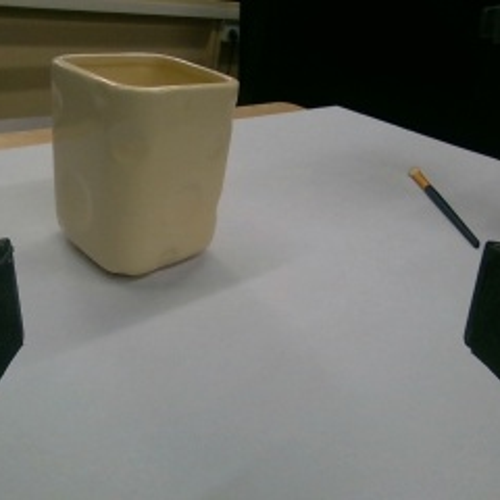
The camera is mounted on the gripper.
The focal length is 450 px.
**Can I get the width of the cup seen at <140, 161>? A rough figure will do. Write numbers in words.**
ten centimetres

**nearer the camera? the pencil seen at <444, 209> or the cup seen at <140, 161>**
the cup

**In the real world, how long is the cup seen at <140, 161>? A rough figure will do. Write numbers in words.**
fourteen centimetres

